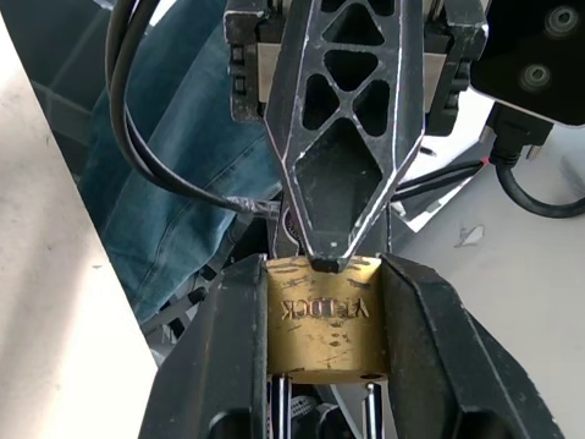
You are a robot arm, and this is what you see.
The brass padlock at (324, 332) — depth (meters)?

Around 0.09 m.

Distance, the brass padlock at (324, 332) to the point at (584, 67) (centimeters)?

Around 12 cm.

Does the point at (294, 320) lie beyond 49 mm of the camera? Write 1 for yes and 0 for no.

1

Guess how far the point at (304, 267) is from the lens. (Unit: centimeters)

Around 9 cm.

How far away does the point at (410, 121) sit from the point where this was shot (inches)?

Around 4 in.

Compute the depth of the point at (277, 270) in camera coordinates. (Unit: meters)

Around 0.09 m.

